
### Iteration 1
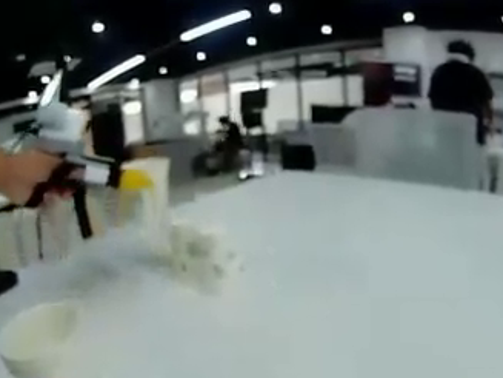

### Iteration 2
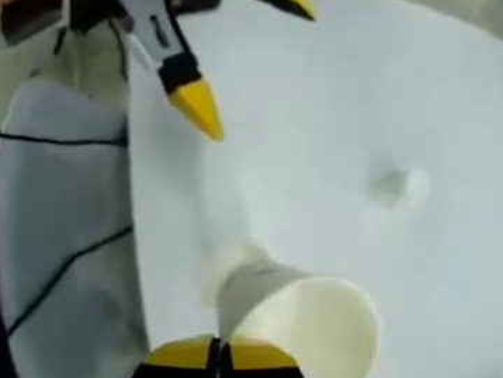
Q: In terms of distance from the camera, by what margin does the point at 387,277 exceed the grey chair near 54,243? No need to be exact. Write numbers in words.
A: Fourteen centimetres.
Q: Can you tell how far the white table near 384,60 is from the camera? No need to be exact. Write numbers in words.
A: Forty-eight centimetres.
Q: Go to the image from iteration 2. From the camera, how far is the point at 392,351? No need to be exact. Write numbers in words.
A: Thirty-nine centimetres.
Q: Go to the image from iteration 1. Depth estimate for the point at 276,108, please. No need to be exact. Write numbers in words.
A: Five hundred eighty-eight centimetres.
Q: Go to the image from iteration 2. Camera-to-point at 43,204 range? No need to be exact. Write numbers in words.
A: Twenty-six centimetres.
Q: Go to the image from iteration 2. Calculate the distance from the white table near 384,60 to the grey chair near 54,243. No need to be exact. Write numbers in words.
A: Fifty-nine centimetres.
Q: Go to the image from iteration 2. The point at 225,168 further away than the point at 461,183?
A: No.
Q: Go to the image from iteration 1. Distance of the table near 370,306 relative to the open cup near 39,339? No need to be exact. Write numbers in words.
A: Thirty-four centimetres.
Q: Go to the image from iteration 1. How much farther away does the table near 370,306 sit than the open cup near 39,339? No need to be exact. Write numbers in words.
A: Fifteen centimetres.
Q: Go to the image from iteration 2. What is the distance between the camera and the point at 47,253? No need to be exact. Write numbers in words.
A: Twenty-six centimetres.
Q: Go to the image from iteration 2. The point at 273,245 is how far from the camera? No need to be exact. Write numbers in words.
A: Thirty-nine centimetres.
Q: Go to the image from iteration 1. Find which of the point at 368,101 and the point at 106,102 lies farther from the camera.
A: The point at 106,102.
